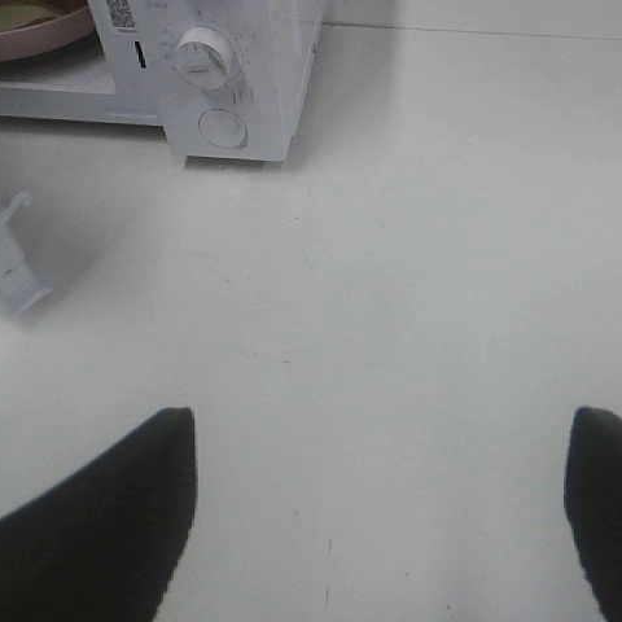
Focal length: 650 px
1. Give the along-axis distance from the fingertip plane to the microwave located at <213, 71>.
~363 millimeters
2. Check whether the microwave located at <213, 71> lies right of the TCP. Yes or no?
no
